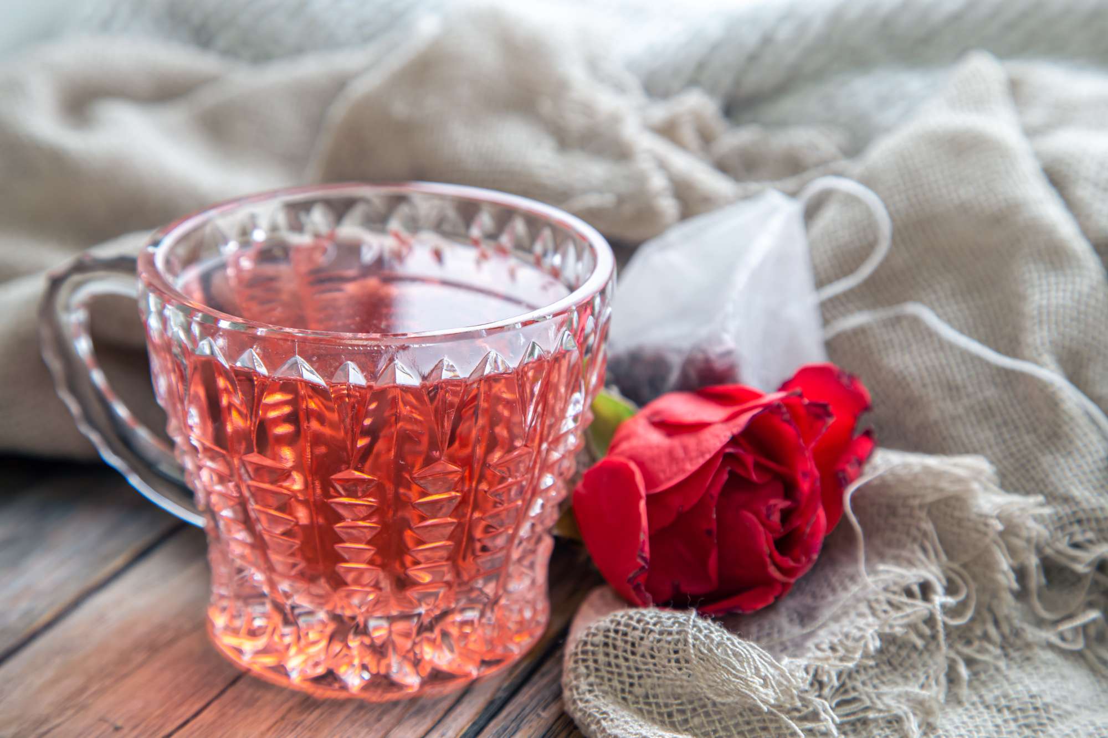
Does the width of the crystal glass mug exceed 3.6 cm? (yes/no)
Yes.
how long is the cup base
Approx. 5.4 cm.
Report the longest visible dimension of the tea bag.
Approx. 6.8 cm.
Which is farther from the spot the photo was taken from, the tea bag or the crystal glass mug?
The tea bag.
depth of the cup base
Approx. 26.9 cm.
